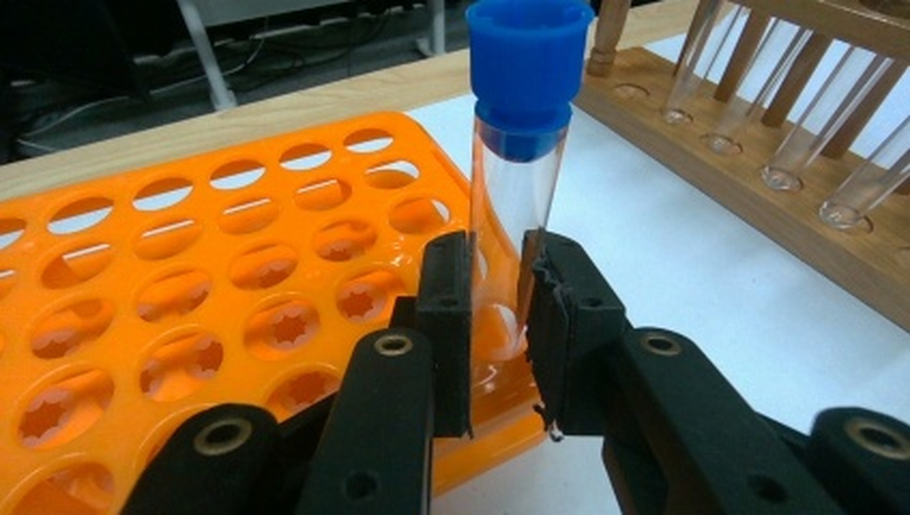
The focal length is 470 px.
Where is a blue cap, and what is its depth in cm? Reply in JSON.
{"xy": [529, 33], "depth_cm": 5.0}
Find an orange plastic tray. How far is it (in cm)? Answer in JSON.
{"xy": [202, 271], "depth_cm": 12.2}
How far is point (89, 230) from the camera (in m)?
0.133
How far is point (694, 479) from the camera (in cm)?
4.8
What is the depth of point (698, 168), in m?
0.218
